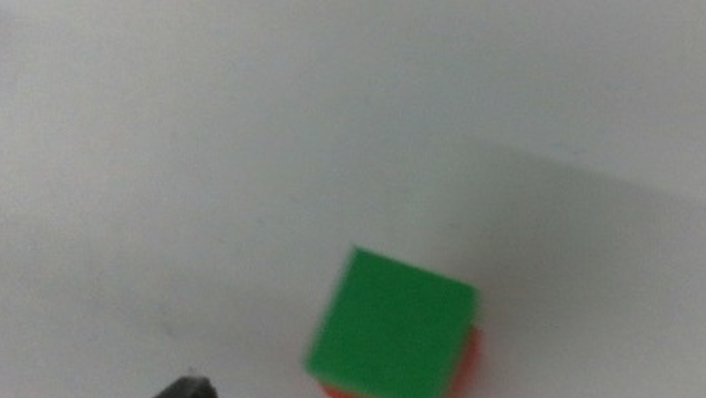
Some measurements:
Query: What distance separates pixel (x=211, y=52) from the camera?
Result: 46.6 centimeters.
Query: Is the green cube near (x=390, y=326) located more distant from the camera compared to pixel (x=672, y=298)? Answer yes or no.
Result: No.
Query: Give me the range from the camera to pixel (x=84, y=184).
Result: 45.3 centimeters.
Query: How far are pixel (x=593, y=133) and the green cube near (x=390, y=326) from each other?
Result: 18.2 centimeters.
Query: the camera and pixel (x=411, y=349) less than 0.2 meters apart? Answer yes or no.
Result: No.
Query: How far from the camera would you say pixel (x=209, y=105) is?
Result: 45.7 centimeters.
